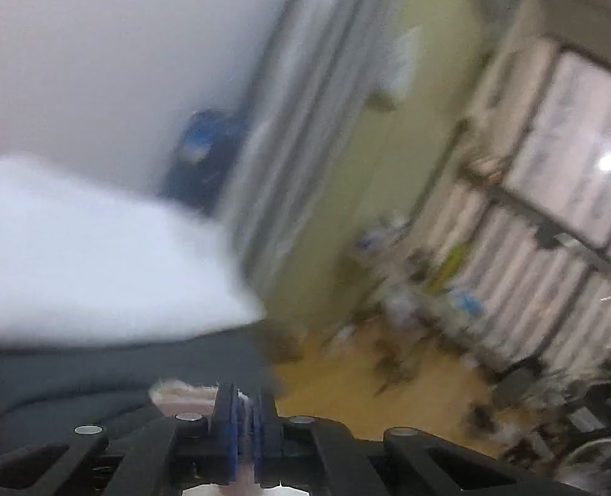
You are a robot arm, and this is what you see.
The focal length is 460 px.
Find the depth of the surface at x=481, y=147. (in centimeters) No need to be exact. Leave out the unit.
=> 235
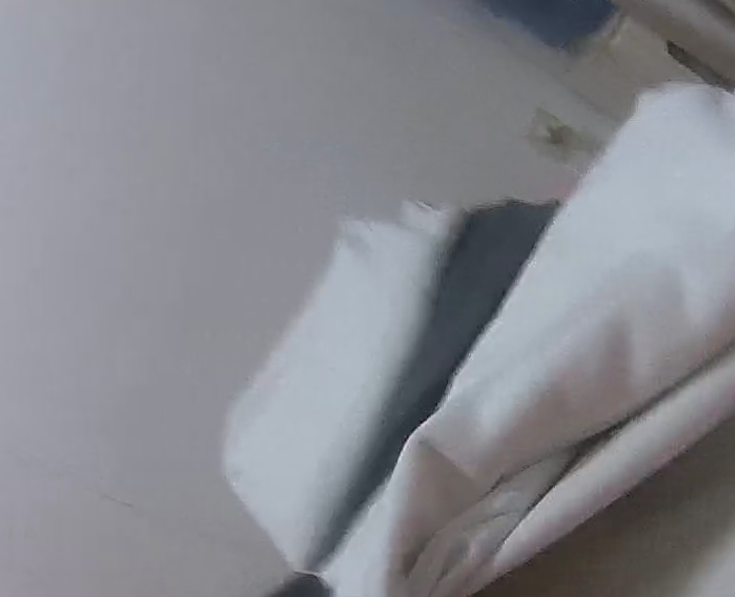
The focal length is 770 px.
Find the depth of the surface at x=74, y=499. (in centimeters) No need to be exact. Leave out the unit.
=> 131
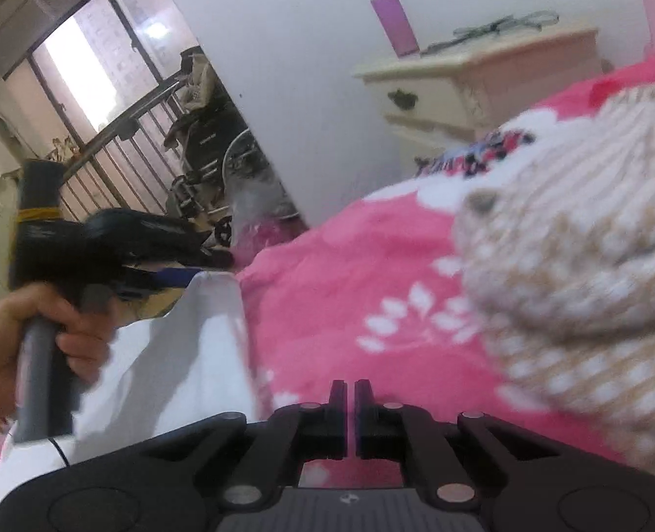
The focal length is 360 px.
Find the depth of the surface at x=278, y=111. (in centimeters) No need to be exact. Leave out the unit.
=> 108
